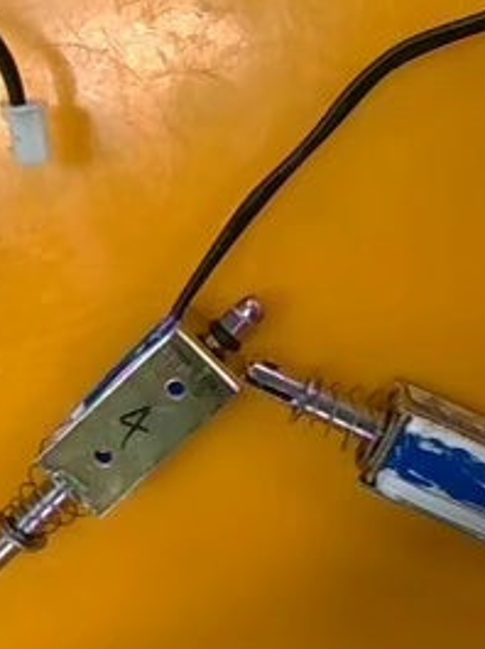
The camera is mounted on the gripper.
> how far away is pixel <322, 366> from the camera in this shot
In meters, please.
0.153 meters.
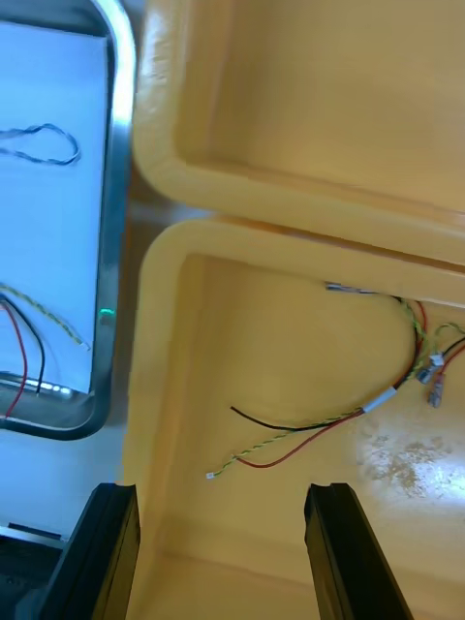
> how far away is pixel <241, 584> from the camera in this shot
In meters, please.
0.308 meters.
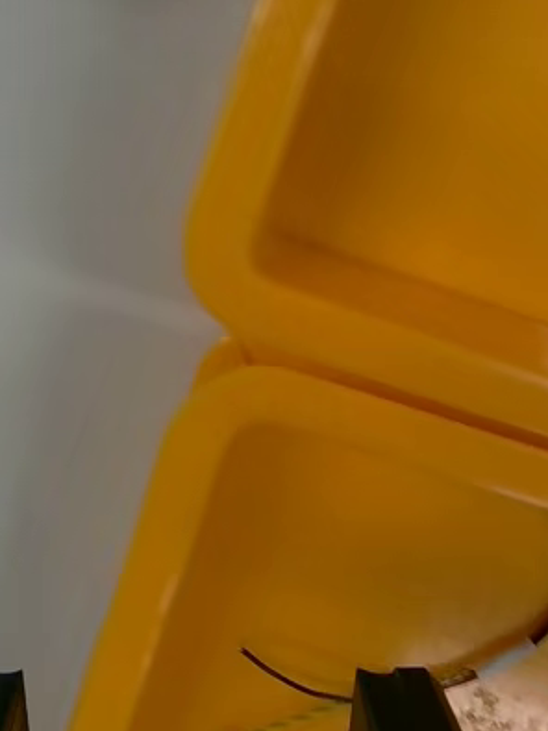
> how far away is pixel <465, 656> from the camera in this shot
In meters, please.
0.285 meters.
